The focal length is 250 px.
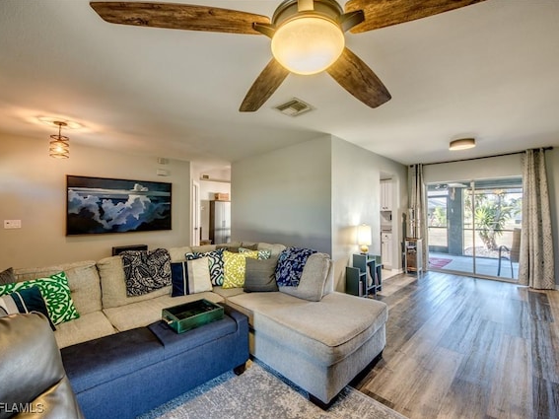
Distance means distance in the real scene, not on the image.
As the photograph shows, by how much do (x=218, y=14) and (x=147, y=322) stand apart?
2197 millimetres

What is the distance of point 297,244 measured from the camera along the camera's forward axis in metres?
3.97

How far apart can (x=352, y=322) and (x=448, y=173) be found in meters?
4.91

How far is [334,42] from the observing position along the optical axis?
3.71ft

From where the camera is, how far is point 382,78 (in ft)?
6.77

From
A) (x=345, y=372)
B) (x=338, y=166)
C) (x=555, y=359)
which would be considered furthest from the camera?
(x=338, y=166)

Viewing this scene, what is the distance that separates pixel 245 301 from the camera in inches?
95.8

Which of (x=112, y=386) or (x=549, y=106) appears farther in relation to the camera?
(x=549, y=106)

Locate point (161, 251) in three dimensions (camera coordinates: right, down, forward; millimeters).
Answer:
(-1310, 473, 2873)

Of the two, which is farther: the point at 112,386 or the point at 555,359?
the point at 555,359

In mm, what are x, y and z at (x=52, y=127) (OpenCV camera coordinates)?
(-2912, -1056, 3390)

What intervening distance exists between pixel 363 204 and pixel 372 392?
2894mm

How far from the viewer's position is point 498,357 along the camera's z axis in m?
2.25

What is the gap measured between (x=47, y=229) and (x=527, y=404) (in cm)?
586

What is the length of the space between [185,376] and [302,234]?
2.45m

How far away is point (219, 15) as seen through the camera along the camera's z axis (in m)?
1.17

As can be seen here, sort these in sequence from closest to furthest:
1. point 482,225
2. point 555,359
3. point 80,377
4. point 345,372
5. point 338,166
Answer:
point 80,377, point 345,372, point 555,359, point 338,166, point 482,225

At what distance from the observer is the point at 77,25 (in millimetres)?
1553

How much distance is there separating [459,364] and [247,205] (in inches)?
153

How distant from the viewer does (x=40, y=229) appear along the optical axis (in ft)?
13.0

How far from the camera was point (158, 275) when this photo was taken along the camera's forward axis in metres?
2.71

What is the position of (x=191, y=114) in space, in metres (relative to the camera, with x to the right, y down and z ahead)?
(-0.98, -1.07, 2.90)

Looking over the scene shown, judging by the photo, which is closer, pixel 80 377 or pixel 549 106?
pixel 80 377
